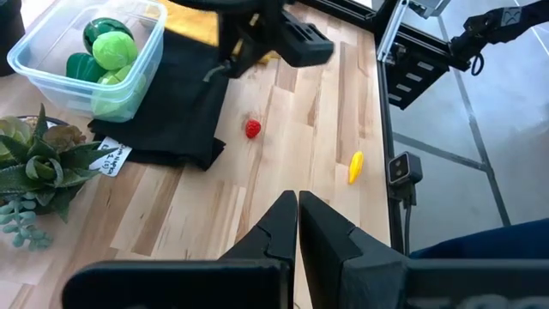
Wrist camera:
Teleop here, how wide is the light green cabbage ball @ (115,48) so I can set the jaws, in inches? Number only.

2.0

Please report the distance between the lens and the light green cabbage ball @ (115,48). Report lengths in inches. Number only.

13.4

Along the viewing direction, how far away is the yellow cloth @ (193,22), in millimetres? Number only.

491

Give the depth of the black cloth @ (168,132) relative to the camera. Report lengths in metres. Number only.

0.373

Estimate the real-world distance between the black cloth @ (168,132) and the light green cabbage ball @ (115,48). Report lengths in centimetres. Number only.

11.9

